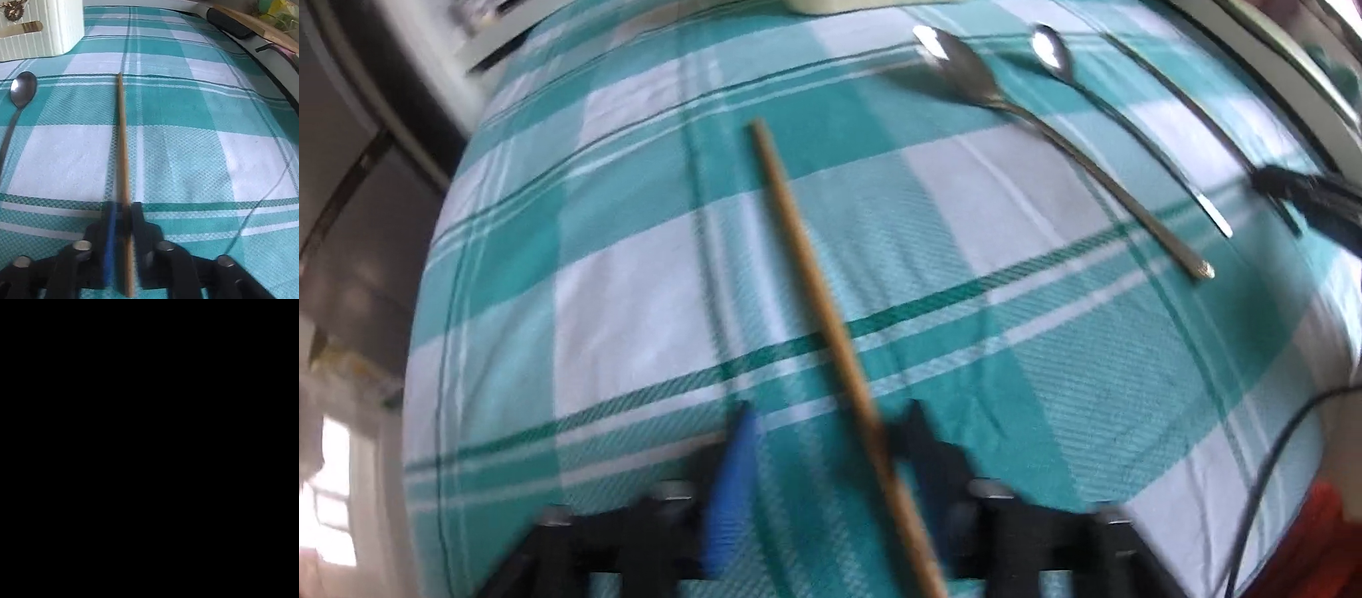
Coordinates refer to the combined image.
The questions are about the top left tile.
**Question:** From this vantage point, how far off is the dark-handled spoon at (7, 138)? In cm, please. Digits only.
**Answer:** 15.2

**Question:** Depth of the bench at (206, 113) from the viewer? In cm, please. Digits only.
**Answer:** 20.6

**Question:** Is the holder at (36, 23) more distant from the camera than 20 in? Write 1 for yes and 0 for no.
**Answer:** 0

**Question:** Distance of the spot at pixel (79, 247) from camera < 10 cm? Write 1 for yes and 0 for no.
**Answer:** 1

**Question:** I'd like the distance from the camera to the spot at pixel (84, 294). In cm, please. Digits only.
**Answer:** 8.7

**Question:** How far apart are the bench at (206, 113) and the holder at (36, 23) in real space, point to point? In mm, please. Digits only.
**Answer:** 275

